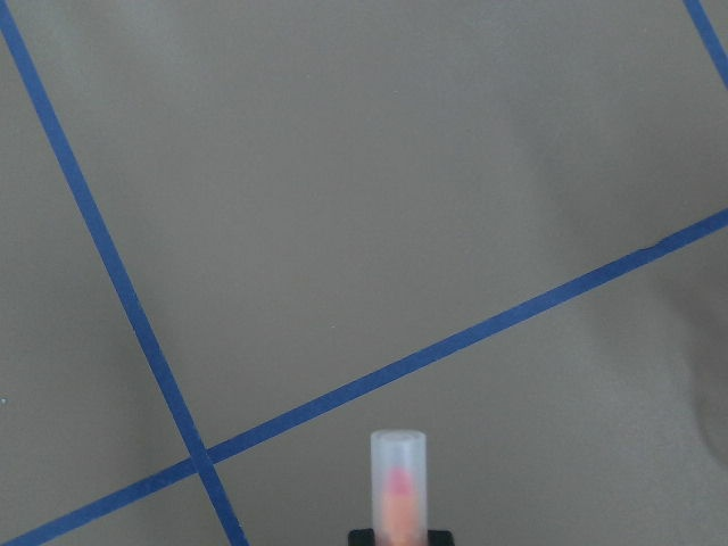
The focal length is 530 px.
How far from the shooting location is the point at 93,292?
319 millimetres

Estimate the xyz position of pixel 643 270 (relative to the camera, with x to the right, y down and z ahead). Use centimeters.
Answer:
(17.5, -0.3, 33.1)

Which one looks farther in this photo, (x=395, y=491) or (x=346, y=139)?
(x=346, y=139)

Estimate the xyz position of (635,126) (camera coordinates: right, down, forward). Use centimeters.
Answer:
(17.1, -9.4, 33.2)

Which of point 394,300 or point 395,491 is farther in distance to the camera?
point 394,300

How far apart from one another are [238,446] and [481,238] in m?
0.196

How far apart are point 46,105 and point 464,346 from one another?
29.6 centimetres

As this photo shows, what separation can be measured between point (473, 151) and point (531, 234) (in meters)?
0.063

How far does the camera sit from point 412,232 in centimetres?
32.7

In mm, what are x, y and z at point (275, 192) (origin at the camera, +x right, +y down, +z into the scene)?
(-54, -51, 324)

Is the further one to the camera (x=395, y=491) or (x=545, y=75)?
(x=545, y=75)

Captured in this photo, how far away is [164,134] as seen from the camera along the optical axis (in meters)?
0.323

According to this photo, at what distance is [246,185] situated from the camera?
0.324m

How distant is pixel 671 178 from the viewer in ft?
1.091

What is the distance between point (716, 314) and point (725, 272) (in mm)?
27

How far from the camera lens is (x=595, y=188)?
33.1cm

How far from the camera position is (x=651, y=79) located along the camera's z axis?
1.094ft

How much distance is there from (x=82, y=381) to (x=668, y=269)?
14.47 inches

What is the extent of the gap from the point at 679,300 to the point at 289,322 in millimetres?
244

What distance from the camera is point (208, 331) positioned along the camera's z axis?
321 millimetres

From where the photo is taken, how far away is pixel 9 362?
317mm
